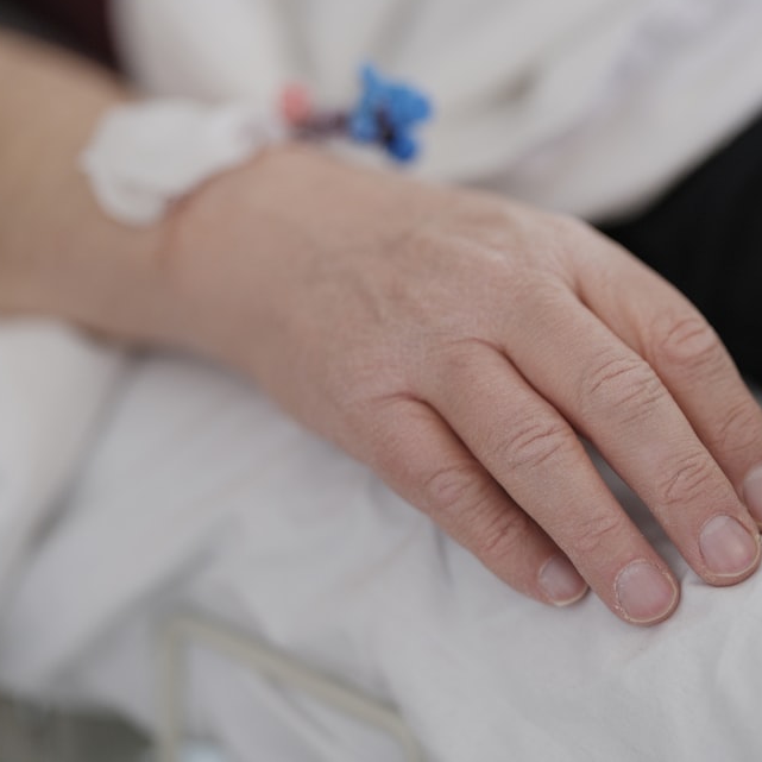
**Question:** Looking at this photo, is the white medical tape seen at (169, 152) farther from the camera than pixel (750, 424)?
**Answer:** Yes.

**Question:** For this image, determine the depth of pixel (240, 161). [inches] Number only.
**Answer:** 17.5

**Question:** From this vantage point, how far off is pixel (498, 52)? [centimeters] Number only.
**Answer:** 45.9

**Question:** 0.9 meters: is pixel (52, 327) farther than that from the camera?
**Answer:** No.

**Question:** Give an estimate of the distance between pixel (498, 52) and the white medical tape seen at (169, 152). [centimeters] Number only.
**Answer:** 9.3

